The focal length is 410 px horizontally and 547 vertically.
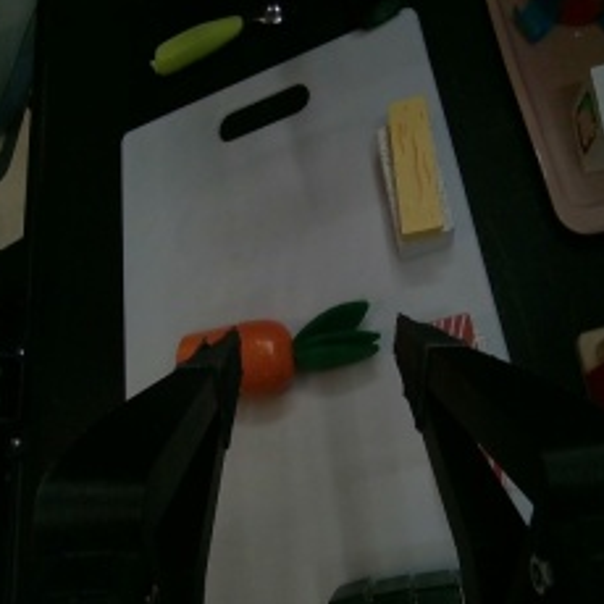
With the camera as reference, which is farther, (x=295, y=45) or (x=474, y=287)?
(x=295, y=45)

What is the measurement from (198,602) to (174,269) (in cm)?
26.1

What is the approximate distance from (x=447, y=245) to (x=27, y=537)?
35.1cm

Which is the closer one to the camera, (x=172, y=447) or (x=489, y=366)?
(x=172, y=447)

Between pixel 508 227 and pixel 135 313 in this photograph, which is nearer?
pixel 508 227

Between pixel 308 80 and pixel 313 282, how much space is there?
0.14m

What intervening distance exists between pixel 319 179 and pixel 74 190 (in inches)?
9.45

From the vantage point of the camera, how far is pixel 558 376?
9.90 inches

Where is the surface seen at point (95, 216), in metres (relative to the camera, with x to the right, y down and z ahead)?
(-0.189, -0.059, 0.374)

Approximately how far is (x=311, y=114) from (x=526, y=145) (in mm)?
164

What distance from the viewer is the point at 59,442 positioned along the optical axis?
32.5 cm

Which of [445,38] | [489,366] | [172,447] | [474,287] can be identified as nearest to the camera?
[172,447]

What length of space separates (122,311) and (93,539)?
0.29 meters

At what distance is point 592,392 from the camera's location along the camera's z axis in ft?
0.78

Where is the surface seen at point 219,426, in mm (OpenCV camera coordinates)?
(-24, 27, 121)

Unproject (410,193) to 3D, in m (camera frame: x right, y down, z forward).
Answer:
(0.071, -0.053, 0.267)

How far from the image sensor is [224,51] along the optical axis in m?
0.38

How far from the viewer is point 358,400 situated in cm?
27.7

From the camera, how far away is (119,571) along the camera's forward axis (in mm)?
69

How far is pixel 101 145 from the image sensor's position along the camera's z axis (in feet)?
1.29

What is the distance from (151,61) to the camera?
1.332ft

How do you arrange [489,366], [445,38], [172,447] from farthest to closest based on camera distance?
[445,38]
[489,366]
[172,447]

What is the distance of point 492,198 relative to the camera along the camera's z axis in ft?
0.95
